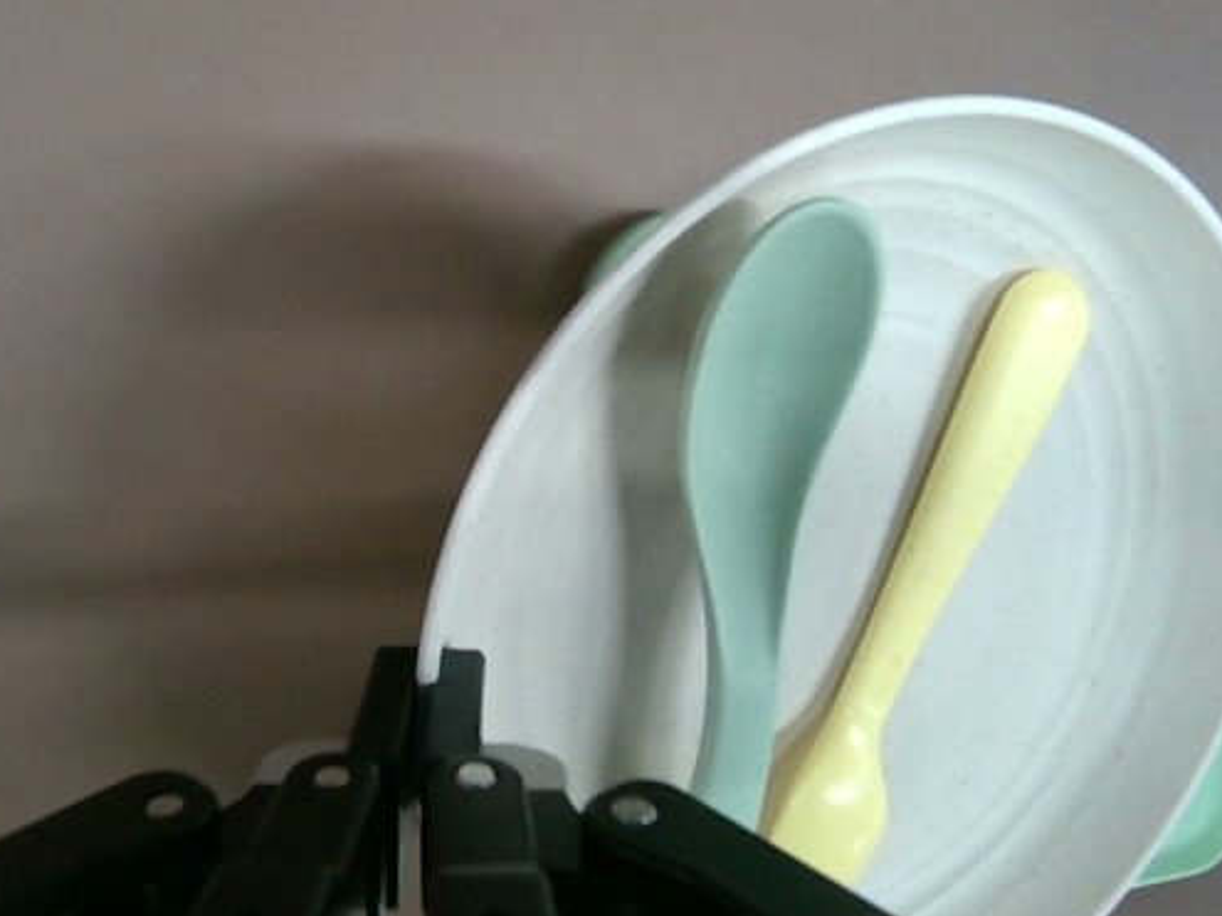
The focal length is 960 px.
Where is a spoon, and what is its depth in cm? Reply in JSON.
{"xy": [833, 808], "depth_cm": 19.1}
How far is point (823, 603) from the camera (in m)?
0.192
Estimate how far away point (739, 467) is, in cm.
15.8
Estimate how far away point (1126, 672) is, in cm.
21.1
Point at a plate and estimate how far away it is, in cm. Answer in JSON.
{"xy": [1057, 727], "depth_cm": 21.3}
